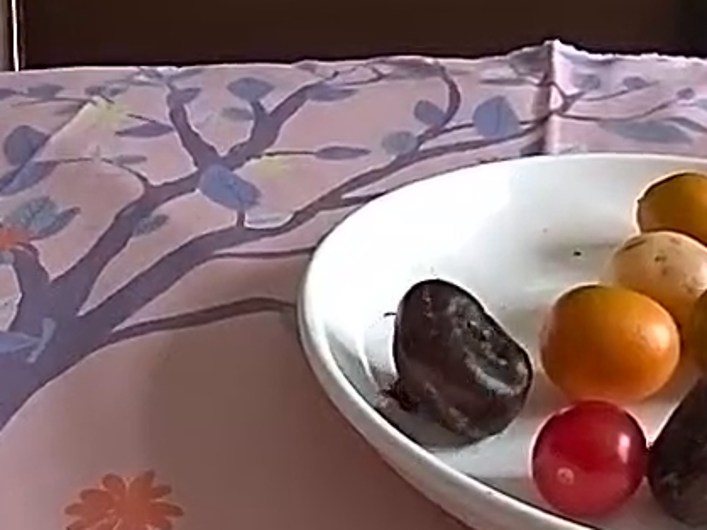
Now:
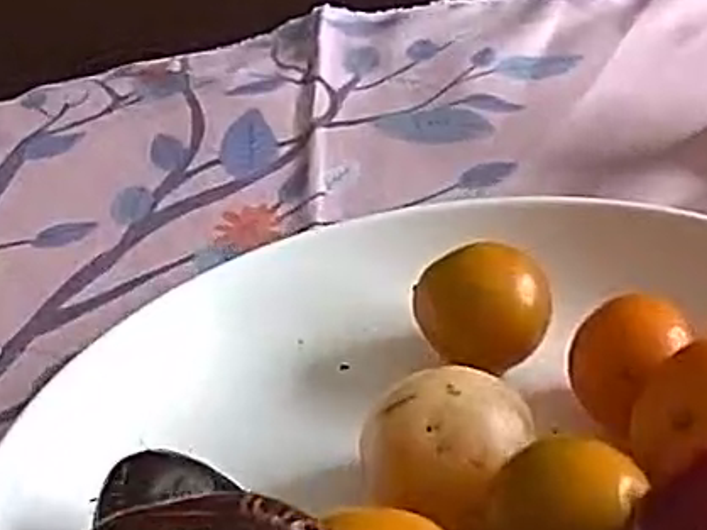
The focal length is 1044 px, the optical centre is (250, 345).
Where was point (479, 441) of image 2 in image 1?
[690, 273]
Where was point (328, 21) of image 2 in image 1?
[559, 51]
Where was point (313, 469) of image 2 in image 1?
hidden
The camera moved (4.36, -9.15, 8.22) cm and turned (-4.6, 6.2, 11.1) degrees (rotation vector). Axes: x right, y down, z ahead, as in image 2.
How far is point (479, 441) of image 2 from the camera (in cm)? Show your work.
Match in image 1: (690, 273)
Lens distortion: too large to triangulate
Estimated depth ≈ 23.2 cm
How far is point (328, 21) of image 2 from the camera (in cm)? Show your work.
Match in image 1: (559, 51)
Lens distortion: too large to triangulate
Estimated depth ≈ 54.3 cm
